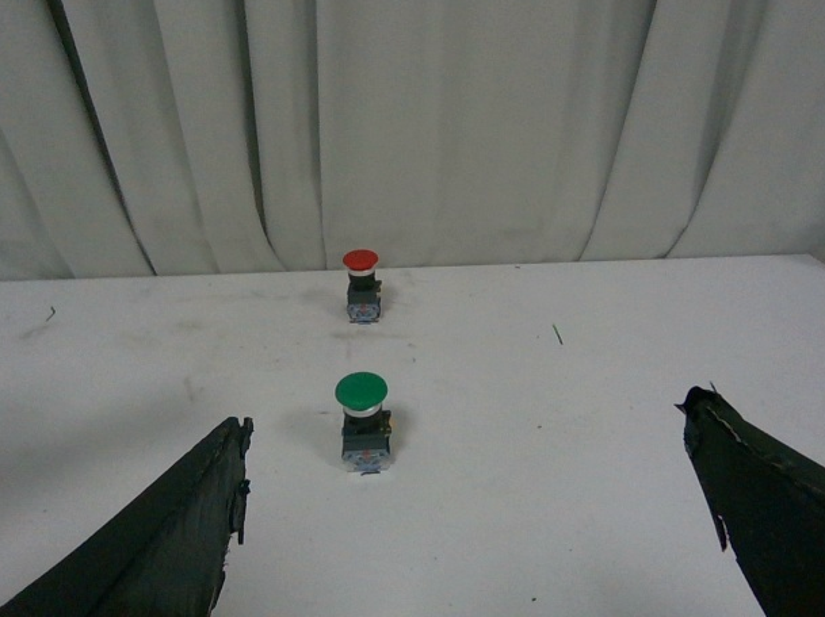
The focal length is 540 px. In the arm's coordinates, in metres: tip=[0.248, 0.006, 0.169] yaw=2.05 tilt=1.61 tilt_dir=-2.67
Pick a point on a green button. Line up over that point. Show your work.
Green button: pixel (363, 390)
Going straight down, the gripper lands: below the image
Error right in the image ≈ -0.041 m
Error up in the image ≈ 0.240 m
Image right, in the arm's axes = (cos(yaw), sin(yaw)) = (cos(2.05), sin(2.05)) = (-0.461, 0.887)
Image up, in the arm's axes = (-sin(yaw), cos(yaw)) = (-0.887, -0.461)
Move = error right · image right + error up · image up = -0.041 · (-0.461, 0.887) + 0.240 · (-0.887, -0.461) = (-0.194, -0.147) m
New position = tip + move = (0.248, 0.006) + (-0.194, -0.147) = (0.054, -0.141) m
Distance to move = √((-0.194)² + (-0.147)²) = 0.243 m
Lined up already (within 0.02 m)? 0.243 ≥ 0.02, so no
